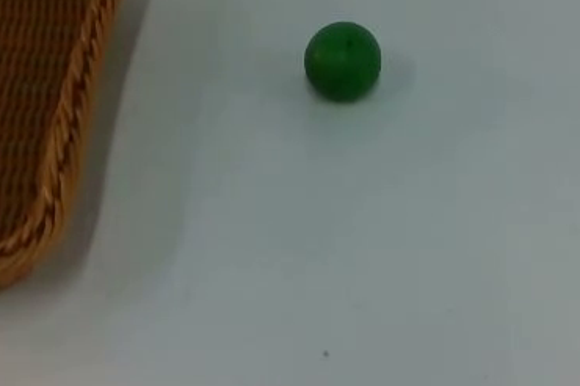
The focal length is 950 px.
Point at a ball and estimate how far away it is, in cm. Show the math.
Location: (340, 58)
Endpoints: (343, 22), (343, 102)
Span in pixels = 102 - 22 = 80 px
Actual span ~ 4.5 cm
Distance from the camera = focal length * actual span / span in pixels = 950 * 4.5 / 80 = 53.4 cm
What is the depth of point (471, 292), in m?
0.463
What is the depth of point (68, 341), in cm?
45.4
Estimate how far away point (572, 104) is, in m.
0.543
